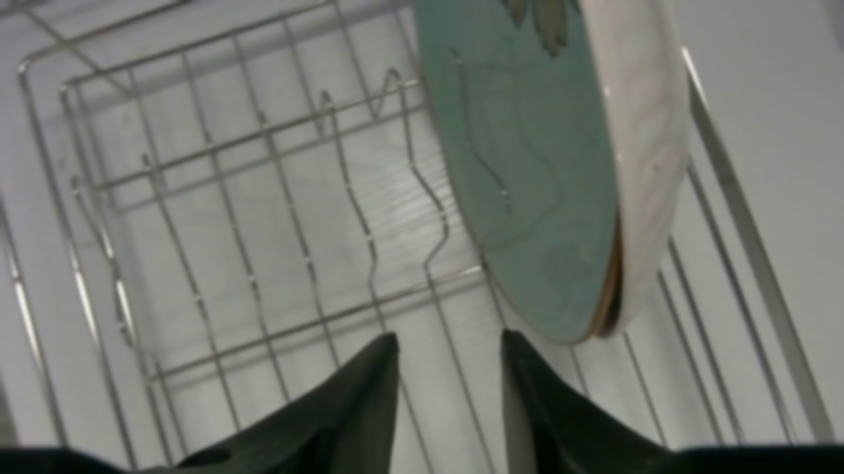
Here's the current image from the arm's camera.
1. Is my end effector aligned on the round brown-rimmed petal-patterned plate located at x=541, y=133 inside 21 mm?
No
